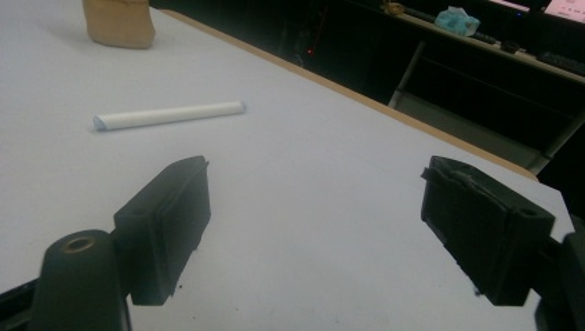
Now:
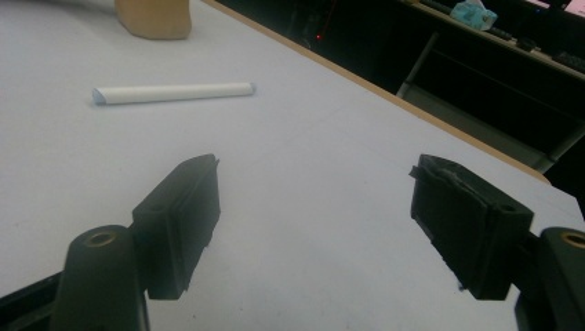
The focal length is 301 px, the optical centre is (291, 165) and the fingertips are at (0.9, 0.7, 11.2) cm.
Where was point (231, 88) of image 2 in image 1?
[223, 108]
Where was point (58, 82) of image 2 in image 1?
[61, 112]
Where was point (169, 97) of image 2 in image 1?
[164, 119]
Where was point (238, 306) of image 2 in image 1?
[229, 313]
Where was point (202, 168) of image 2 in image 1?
[190, 170]
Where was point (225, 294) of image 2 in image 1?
[216, 299]
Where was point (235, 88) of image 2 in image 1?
[226, 108]
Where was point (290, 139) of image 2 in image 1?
[281, 152]
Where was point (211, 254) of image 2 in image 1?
[203, 261]
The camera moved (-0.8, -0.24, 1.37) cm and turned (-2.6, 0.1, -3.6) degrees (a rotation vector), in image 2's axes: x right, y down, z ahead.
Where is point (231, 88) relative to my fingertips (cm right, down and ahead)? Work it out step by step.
Match in image 1: (223, 108)
Lens distortion: small
With the camera's turn undone = (223, 108) rotated by (2.6, -0.1, 3.6) degrees = (226, 89)
Shift in x = 226 − 231 = -5 px, too small to triangulate
Depth ≈ 29.6 cm
Right of the camera = (x − centre x) × depth / focal length = (231 − 291) × 29.6 / 301 = -5.9 cm
Down from the camera = (y − centre y) × depth / focal length = (88 − 165) × 29.6 / 301 = -7.6 cm
Offset = (right, down, depth) − fingertips = (-5.9, -7.6, 29.6) − (0.9, 0.7, 11.2) = (-6.8, -8.3, 18.4) cm
Between the fingers? no
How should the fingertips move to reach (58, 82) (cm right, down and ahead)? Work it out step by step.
Match in image 1: (61, 112)
Lens distortion: small
With the camera's turn undone = (61, 112) rotated by (2.6, -0.1, 3.6) degrees = (62, 83)
Shift in x = 62 − 58 = 4 px, too small to triangulate
Depth ≈ 23.5 cm
Right of the camera ≈ -18.4 cm
Down from the camera ≈ -6.6 cm
Offset = (right, down, depth) − fingertips = (-18.4, -6.6, 23.5) − (0.9, 0.7, 11.2) = (-19.3, -7.3, 12.3) cm
Between the fingers? no
